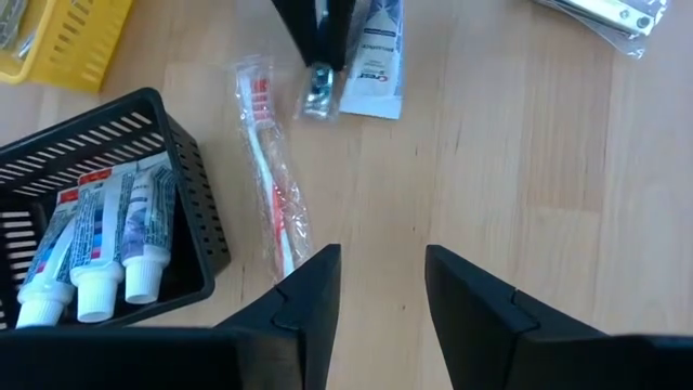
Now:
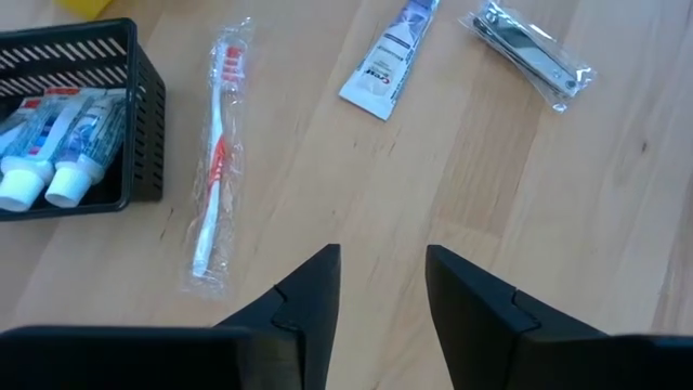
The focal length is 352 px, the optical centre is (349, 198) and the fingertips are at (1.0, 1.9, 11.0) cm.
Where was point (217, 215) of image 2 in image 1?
[294, 265]
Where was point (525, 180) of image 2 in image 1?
[613, 143]
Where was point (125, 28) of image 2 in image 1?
[148, 100]
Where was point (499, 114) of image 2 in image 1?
[566, 76]
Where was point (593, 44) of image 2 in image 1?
out of view
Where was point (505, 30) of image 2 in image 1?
out of view
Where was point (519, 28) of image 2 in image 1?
out of view
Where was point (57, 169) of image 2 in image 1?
[126, 267]
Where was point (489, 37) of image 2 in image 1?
out of view
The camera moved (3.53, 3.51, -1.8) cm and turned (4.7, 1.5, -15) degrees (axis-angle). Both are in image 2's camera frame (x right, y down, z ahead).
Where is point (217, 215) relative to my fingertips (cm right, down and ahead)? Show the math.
Same point in image 1: (294, 265)
Lens distortion: small
Without the rotation = (294, 265) rotated by (-4.7, -1.5, 15) degrees = (264, 277)
Disparity in y = 277 - 215 = 62 px
Pixels from centre = 277 - 198 = 79 px
Depth = (focal length × move down - pixels from centre × move ahead) / disparity = (352 × 3.51 - 79 × (-1.8)) / 62 = (1235.52 - (-142.2)) / 62 = 1377.72 / 62 = 22.2 cm
Right of the camera = (x - centre x) × depth / focal length = (217 - 349) × 22.2 / 352 = -8.3 cm
Down from the camera = (y - centre y) × depth / focal length = (215 - 198) × 22.2 / 352 = 1.1 cm
From the fingertips = (right, down, depth) - fingertips = (-8.3, 1.1, 22.2) - (1.0, 1.9, 11.0) = (-9.3, -0.8, 11.2) cm
Would closing now pinch that exact spot? no
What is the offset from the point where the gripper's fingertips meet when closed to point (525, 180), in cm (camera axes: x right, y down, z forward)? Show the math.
Same point in image 1: (613, 143)
Lens distortion: small
Without the rotation = (613, 143) rotated by (-4.7, -1.5, 15) degrees = (600, 240)
Disparity in x = 600 - 525 = 75 px
Pixels from centre = 600 - 349 = 251 px
Depth = (focal length × move right - pixels from centre × move ahead) / disparity = (352 × 3.53 - 251 × (-1.8)) / 75 = (1242.56 - (-451.8)) / 75 = 1694.36 / 75 = 22.6 cm
Right of the camera = (x - centre x) × depth / focal length = (525 - 349) × 22.6 / 352 = 11.3 cm
Down from the camera = (y - centre y) × depth / focal length = (180 - 198) × 22.6 / 352 = -1.2 cm
From the fingertips = (right, down, depth) - fingertips = (11.3, -1.2, 22.6) - (1.0, 1.9, 11.0) = (10.3, -3.1, 11.6) cm
Would closing now pinch that exact spot? no
